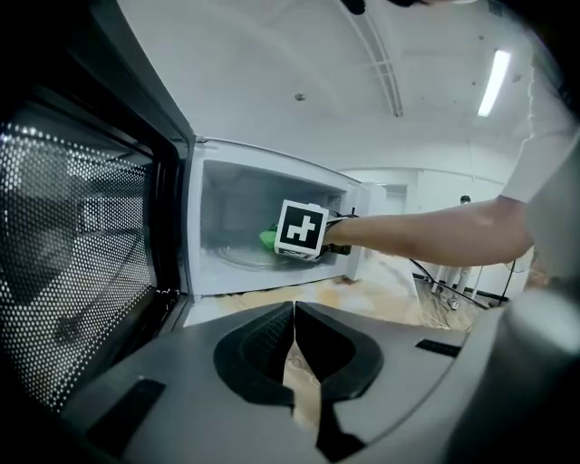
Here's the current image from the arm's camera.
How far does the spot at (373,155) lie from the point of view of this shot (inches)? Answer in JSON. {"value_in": 101.7}
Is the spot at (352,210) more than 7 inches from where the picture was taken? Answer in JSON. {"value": true}
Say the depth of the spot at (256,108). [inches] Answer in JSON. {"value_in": 104.6}
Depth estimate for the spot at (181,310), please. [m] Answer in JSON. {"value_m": 0.132}
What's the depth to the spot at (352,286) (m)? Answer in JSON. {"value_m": 0.314}
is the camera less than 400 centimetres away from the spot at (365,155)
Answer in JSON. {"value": true}
